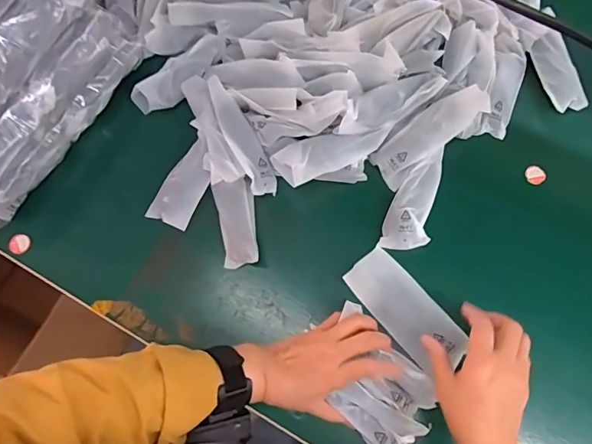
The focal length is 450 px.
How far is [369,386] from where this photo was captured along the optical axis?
1.540 feet

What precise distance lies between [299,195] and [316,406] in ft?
0.833

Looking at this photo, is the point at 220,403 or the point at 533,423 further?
the point at 533,423

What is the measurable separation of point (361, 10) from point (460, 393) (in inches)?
18.74

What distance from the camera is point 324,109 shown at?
50.0 cm

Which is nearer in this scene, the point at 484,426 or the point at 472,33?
the point at 484,426

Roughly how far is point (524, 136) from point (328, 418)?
0.421m

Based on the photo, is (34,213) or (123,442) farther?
(34,213)

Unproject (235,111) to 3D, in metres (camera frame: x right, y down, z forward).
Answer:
(-0.074, -0.137, 0.559)

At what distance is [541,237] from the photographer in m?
0.541

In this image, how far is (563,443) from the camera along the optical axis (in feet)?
1.540

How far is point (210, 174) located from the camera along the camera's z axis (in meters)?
0.557

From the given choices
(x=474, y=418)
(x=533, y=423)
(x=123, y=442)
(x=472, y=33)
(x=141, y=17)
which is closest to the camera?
(x=123, y=442)

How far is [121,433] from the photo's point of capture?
1.137ft

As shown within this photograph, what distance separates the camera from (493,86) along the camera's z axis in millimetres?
547

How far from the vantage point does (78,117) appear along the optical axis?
58.0cm

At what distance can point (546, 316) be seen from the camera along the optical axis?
50.9 centimetres

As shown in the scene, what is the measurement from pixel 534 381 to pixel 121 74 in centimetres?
62.8

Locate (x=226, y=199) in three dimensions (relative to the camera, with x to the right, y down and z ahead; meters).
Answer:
(-0.084, -0.028, 0.553)

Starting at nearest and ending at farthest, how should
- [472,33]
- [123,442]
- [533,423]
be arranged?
1. [123,442]
2. [533,423]
3. [472,33]

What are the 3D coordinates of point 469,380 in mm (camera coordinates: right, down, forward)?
(160, 147, 405)

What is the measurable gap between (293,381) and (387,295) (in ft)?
0.463

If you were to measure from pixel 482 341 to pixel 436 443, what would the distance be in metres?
0.209
